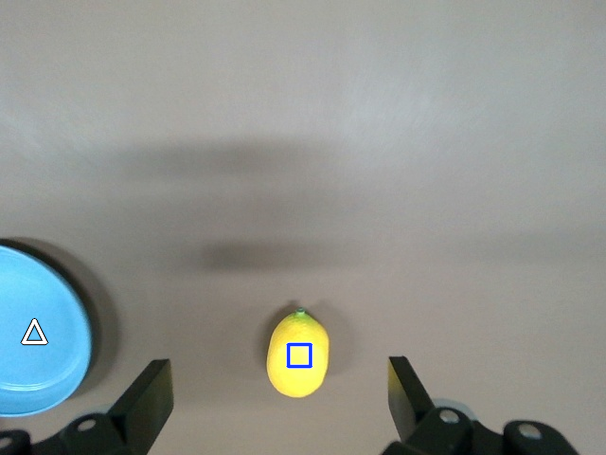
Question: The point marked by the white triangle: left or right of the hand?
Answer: left

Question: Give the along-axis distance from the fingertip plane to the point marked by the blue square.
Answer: around 17.2 cm

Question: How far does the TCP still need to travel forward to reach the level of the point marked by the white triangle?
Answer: around 23.2 cm

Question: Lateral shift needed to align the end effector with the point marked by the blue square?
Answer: right: 0.6 cm

